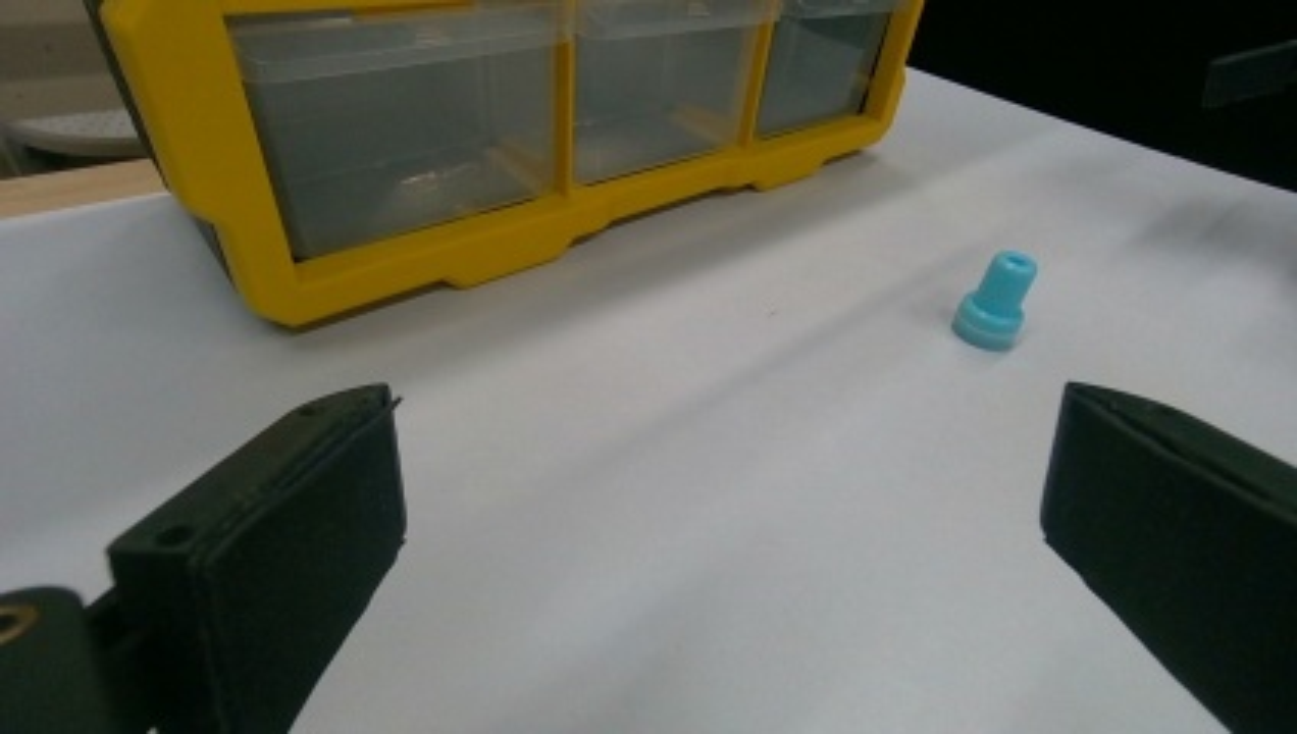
Question: What distance separates the organizer at column 399, row 142 from the camera? Answer in a sentence.
Answer: That's 241 millimeters.

Question: What's the span of the blue plug along its longest direction? Tell me briefly.
Answer: Roughly 41 millimeters.

Question: Find the distance between the blue plug and the camera. Tell me briefly.
Answer: Somewhere near 278 millimeters.

